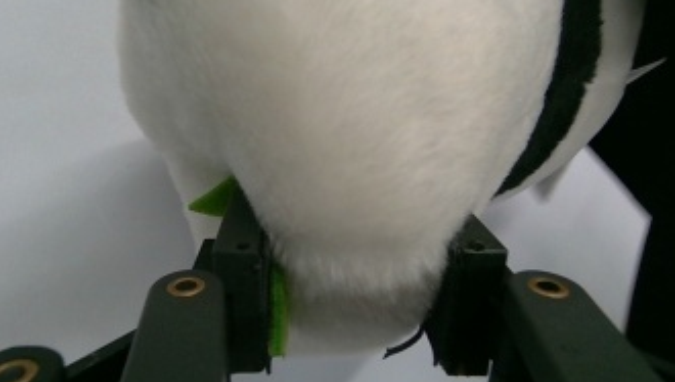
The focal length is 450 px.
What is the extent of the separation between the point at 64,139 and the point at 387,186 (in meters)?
0.134

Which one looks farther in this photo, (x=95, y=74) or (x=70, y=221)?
(x=95, y=74)

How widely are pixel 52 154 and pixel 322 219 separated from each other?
121 mm

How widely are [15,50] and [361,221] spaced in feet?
0.532

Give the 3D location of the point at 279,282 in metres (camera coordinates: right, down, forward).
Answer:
(-0.011, 0.017, 0.083)

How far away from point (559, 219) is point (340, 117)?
12.38 inches

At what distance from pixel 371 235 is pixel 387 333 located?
0.023 metres

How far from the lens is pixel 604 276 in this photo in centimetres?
33.3

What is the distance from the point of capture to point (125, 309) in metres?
0.137

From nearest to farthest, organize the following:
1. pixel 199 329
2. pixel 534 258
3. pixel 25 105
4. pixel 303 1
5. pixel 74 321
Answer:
pixel 199 329 < pixel 303 1 < pixel 74 321 < pixel 25 105 < pixel 534 258

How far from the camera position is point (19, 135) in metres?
0.144

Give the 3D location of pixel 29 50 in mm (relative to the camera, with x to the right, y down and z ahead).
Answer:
(-120, -55, 163)

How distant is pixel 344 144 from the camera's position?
0.073m

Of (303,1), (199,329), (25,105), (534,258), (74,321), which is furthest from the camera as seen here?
(534,258)

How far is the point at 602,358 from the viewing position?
0.058 m

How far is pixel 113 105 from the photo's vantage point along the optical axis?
17.2 cm

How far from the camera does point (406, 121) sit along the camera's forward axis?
7.3 cm

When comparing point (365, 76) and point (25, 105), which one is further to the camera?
point (25, 105)

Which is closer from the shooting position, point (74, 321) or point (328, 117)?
point (328, 117)

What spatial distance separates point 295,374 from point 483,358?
94 millimetres

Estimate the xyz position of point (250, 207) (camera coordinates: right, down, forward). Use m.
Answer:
(-0.017, 0.003, 0.088)

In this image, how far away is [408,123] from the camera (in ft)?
0.239

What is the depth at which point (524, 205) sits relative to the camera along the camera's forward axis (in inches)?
12.59
